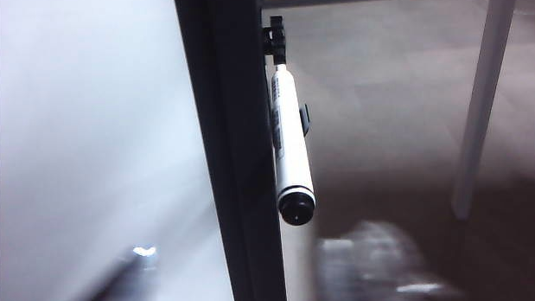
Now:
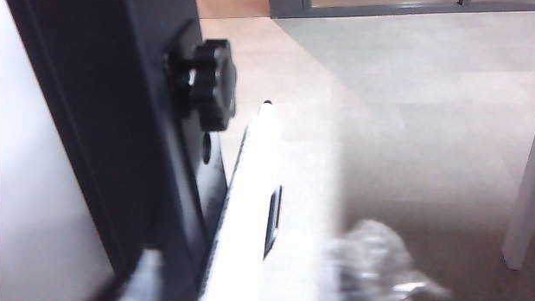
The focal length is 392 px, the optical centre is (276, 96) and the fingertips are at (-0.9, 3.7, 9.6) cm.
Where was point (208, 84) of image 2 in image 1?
[282, 38]
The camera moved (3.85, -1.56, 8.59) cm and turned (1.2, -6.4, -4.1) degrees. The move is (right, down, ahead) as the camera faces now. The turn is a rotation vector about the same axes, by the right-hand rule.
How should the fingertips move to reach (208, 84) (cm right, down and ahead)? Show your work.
Same point in image 1: (282, 38)
Lens distortion: small
Corrected for the turn = (282, 38) rotated by (-1.2, 6.4, 4.1) degrees = (330, 48)
Disparity in x = 330 - 208 = 122 px
Pixels from centre = 330 - 276 = 54 px
Depth = (focal length * move right - pixels from centre * move ahead) / disparity = (392 * 3.85 - 54 * 8.59) / 122 = (1509.2 - 463.86) / 122 = 1045.34 / 122 = 8.6 cm
Right of the camera = (x - centre x) * depth / focal length = (208 - 276) * 8.6 / 392 = -1.5 cm
Down from the camera = (y - centre y) * depth / focal length = (84 - 96) * 8.6 / 392 = -0.3 cm
From the fingertips = (right, down, depth) - fingertips = (-1.5, -0.3, 8.6) - (-0.9, 3.7, 9.6) = (-0.6, -4.0, -1.0) cm
Between the fingers? no
